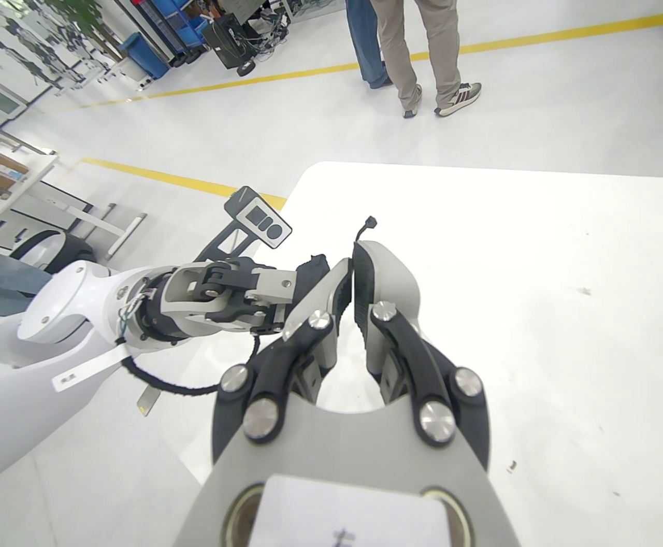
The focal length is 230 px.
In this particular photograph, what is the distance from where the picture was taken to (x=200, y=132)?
2624 mm

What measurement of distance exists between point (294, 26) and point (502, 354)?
4.509 metres

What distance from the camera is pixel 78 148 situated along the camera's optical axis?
148.87 inches

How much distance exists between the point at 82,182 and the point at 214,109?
2132mm

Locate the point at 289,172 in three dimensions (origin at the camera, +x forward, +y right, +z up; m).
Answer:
(1.787, -0.484, 0.650)

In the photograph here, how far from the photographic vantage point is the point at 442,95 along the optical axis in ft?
4.786

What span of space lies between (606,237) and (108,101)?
6.762m

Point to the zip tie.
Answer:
(370, 222)

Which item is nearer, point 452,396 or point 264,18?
point 452,396

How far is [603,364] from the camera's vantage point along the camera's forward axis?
243 millimetres

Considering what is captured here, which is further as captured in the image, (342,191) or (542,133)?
(542,133)

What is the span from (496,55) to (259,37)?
306.0cm

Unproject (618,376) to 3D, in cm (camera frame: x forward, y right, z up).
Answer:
(23.6, 27.4, -12.4)

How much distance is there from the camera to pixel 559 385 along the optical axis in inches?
9.73

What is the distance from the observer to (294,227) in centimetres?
49.2

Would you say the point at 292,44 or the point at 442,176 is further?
the point at 292,44

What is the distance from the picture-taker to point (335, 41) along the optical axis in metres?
2.588

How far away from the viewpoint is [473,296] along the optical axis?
1.037 feet
